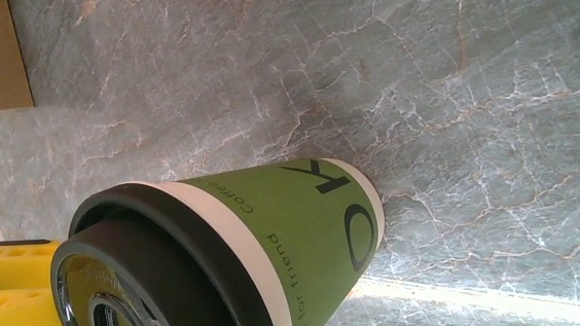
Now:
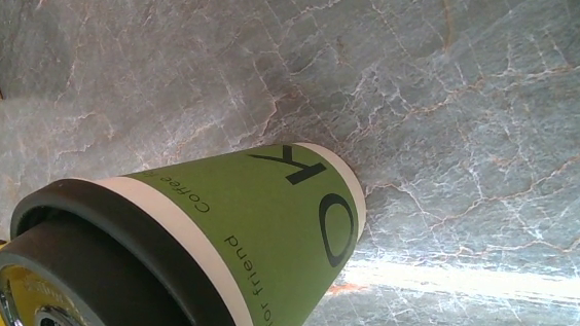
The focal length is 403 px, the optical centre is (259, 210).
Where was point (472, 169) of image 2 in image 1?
[481, 181]
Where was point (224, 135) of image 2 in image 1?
[249, 145]
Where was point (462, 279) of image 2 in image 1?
[470, 283]
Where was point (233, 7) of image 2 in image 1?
[264, 29]
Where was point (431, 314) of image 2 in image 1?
[440, 316]
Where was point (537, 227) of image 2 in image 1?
[540, 235]
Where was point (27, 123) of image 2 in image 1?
[56, 130]
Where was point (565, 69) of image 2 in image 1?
[565, 93]
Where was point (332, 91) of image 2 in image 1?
[353, 107]
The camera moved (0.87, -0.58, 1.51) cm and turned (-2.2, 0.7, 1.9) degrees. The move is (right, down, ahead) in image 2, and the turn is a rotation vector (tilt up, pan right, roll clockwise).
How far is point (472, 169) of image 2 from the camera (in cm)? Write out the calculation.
In image 1: (481, 181)
Lens distortion: small
With the camera's turn undone = (481, 181) rotated by (2.2, -0.7, -1.9) degrees = (474, 158)
Parallax in y = 158 - 169 = -11 px
Pixels from centre = 158 - 210 = -52 px
Depth = (focal length * move down - pixels from centre * move ahead) / parallax = (403 * (-0.58) - (-52) * 1.51) / (-11) = (-233.74 - (-78.52)) / (-11) = -155.22 / (-11) = 14.1 cm
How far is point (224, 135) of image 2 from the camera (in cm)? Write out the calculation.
In image 1: (249, 145)
Lens distortion: small
With the camera's turn undone = (249, 145) rotated by (2.2, -0.7, -1.9) degrees = (242, 129)
Parallax in x = 242 - 224 = 18 px
Pixels from centre = 242 - 259 = -17 px
Depth = (focal length * move right - pixels from centre * move ahead) / parallax = (403 * 0.87 - (-17) * 1.51) / 18 = (350.61 - (-25.67)) / 18 = 376.28 / 18 = 20.9 cm
